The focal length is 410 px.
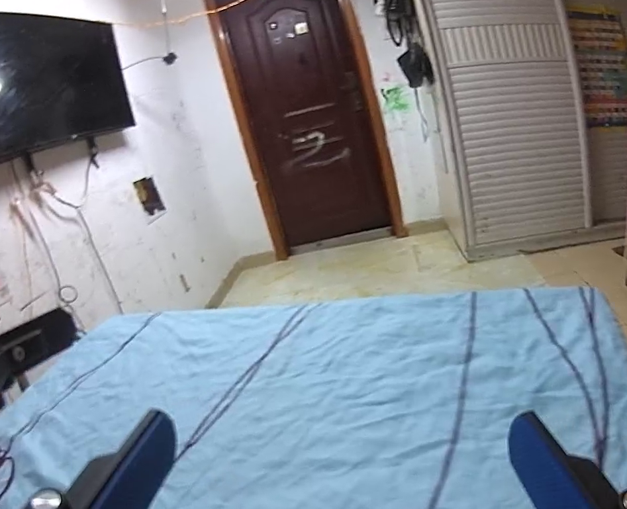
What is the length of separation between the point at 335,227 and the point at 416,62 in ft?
4.37

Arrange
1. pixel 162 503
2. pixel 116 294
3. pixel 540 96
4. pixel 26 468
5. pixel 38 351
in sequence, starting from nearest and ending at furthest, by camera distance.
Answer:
pixel 38 351, pixel 162 503, pixel 26 468, pixel 116 294, pixel 540 96

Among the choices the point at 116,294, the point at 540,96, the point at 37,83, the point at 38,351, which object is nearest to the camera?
the point at 38,351

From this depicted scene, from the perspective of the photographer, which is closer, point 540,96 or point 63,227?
point 63,227

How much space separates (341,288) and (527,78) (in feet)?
4.91

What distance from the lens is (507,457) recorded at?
0.17 metres

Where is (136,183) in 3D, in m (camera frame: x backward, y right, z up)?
(-1.824, -0.851, 0.359)

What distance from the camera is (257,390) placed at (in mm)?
291

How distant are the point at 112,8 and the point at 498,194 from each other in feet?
7.39

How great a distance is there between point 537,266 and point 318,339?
1.89 m

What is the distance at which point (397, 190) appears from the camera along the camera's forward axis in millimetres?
2623

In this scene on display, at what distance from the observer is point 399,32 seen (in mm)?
1857

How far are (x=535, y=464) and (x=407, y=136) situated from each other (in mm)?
2588

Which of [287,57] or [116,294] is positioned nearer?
[116,294]

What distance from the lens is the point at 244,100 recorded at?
255.8 centimetres

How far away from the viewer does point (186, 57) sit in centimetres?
242.0

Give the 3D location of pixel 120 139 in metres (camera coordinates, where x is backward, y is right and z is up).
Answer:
(-1.722, -0.910, 0.563)

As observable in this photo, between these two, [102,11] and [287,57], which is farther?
[287,57]

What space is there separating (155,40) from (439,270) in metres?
2.17

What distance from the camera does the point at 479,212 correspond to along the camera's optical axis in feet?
6.54

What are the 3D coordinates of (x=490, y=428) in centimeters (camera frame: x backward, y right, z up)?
(-19.7, 9.8, -9.5)

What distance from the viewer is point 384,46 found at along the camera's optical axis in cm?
227.4

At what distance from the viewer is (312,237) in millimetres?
2862
